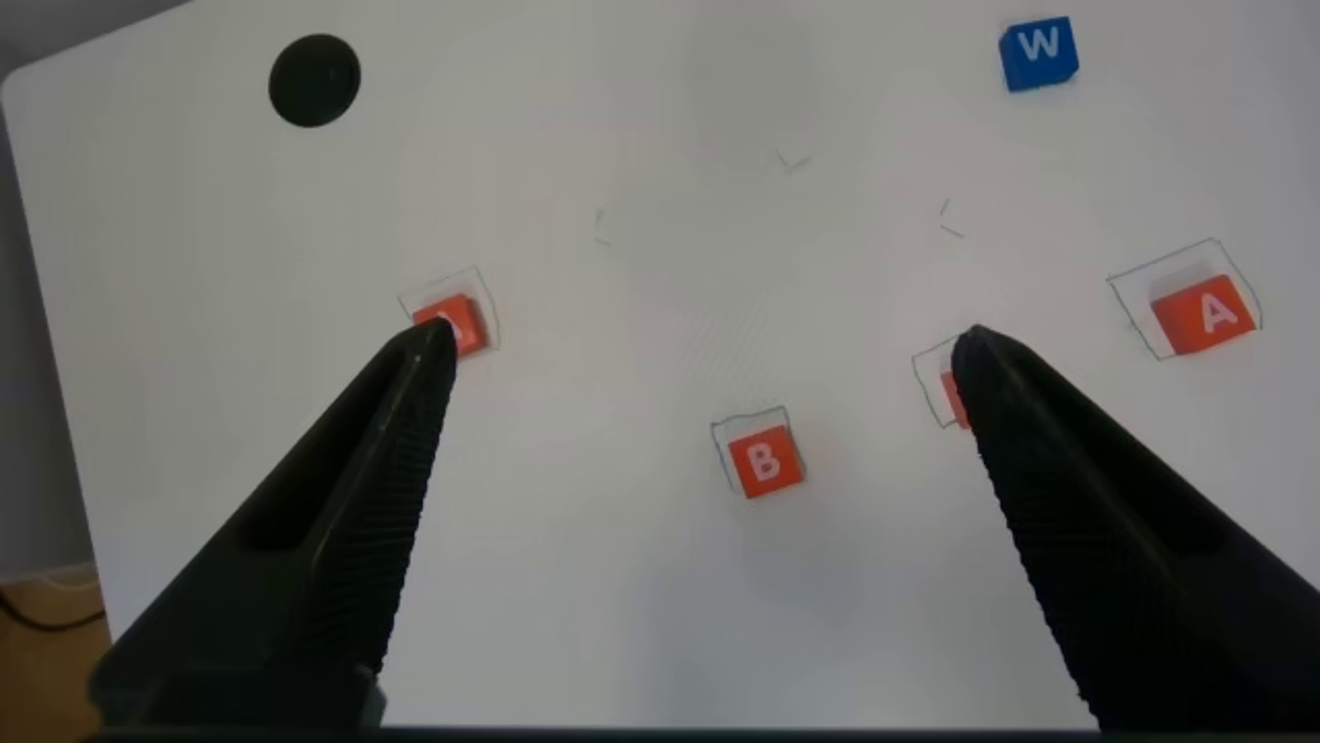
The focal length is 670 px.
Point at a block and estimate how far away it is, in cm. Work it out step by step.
Pixel: (1203, 312)
Endpoints: (1191, 287), (1214, 343)
Size in the image = sqrt((1214 - 1191)**2 + (343 - 287)**2) = 61 px
Physical size ~ 2.8 cm
Distance from the camera = focal length * physical size / size in the image = 670 * 2.8 / 61 = 30.8 cm
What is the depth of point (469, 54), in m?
0.387
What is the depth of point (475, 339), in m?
0.355
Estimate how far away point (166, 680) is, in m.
0.061
